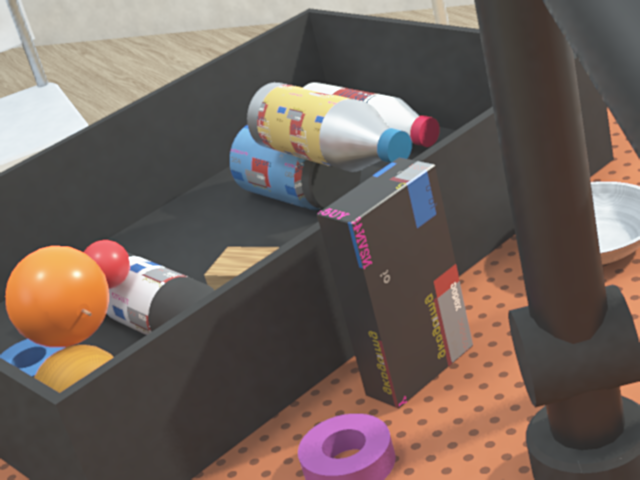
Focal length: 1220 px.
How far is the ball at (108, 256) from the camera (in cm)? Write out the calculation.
True size ≈ 3.9 cm
Edge pixels: (98, 242), (124, 280)
Size in the image = √((124 - 98)² + (280 - 242)²) = 46 px
Depth = focal length × true size / size in the image = 1220 × 3.9 / 46 = 103.4 cm
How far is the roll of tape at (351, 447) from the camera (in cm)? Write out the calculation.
True size ≈ 6.8 cm
Edge pixels: (299, 447), (392, 447)
Size in the image = 392 - 299 = 93 px
Depth = focal length × true size / size in the image = 1220 × 6.8 / 93 = 89.2 cm
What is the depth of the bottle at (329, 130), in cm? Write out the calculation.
True size ≈ 6.2 cm
Edge pixels: (321, 163), (338, 96)
Size in the image = √((338 - 321)² + (163 - 96)²) = 69 px
Depth = focal length × true size / size in the image = 1220 × 6.2 / 69 = 109.6 cm
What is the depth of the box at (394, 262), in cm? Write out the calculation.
True size ≈ 16.6 cm
Edge pixels: (372, 176), (427, 383)
Size in the image = √((427 - 372)² + (383 - 176)²) = 214 px
Depth = focal length × true size / size in the image = 1220 × 16.6 / 214 = 94.6 cm
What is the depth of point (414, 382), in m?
0.92
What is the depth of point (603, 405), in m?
0.76
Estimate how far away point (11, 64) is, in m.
4.77
